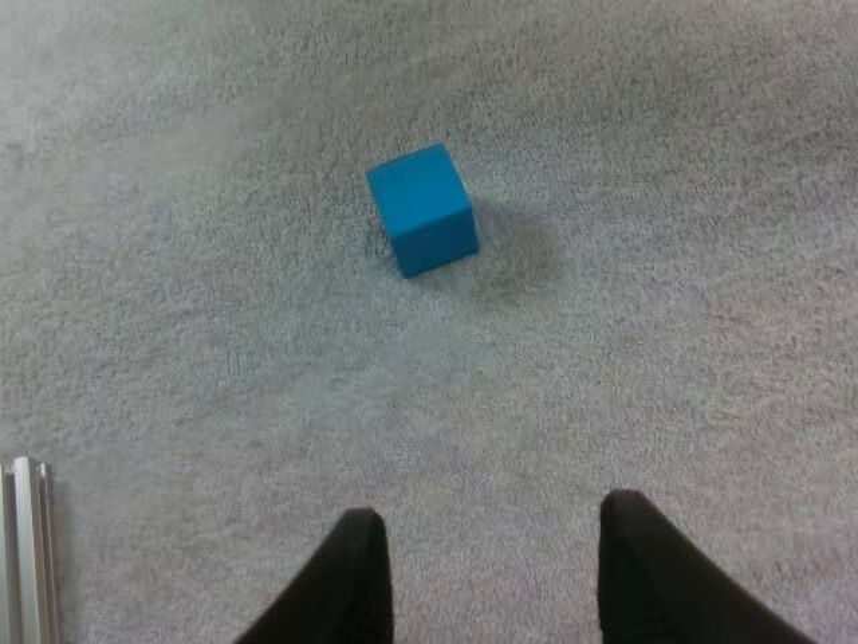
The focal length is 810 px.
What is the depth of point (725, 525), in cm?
31.0
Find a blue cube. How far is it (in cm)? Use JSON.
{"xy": [418, 191], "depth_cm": 35.0}
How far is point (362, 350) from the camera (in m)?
0.363
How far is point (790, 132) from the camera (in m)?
0.380
